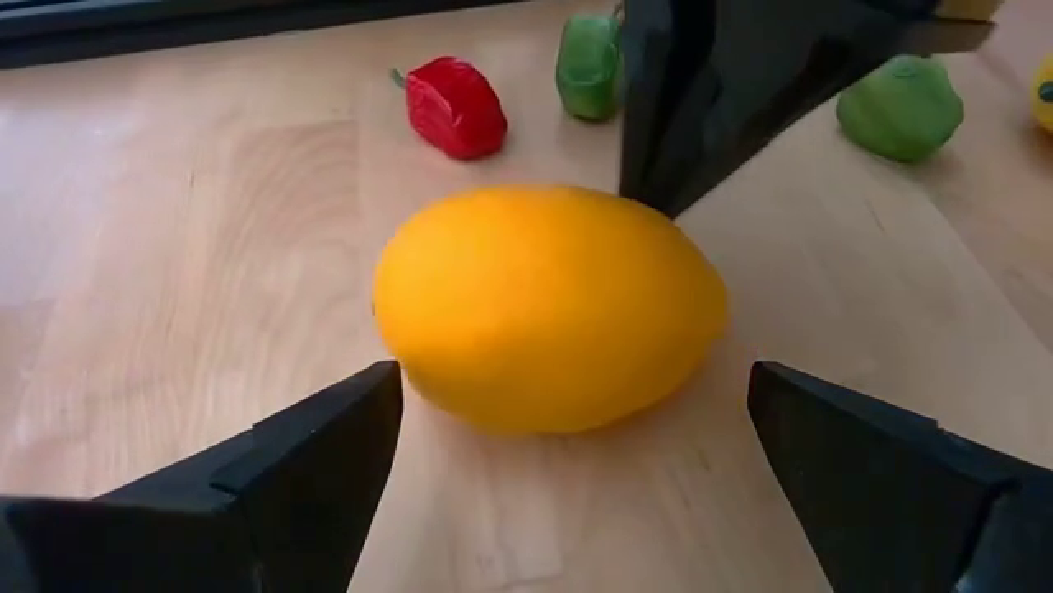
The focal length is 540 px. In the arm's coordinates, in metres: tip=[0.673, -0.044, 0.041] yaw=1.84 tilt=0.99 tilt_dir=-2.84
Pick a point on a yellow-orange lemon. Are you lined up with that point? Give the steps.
Yellow-orange lemon: at (552, 331)
Spot straight below the gripper: (580, 395)
Offset right in the picture: about -0.005 m
Offset up in the picture: about 0.000 m
Picture right, in the arm's axes = (cos(yaw), sin(yaw)) = (cos(1.84), sin(1.84)) = (-0.266, 0.964)
Picture up, in the arm's axes = (-sin(yaw), cos(yaw)) = (-0.964, -0.266)
Move = offset right * picture right + offset up * picture up = -0.005 * (-0.266, 0.964) + 0.000 * (-0.964, -0.266) = (0.001, -0.005) m
Goal = tip + move = (0.673, -0.044) + (0.001, -0.005) = (0.674, -0.049) m
Length of the move = sqrt(0.001^2 + (-0.005)^2) = 0.005 m
Lined up (within 0.02 m)? 0.005 < 0.02, so yes
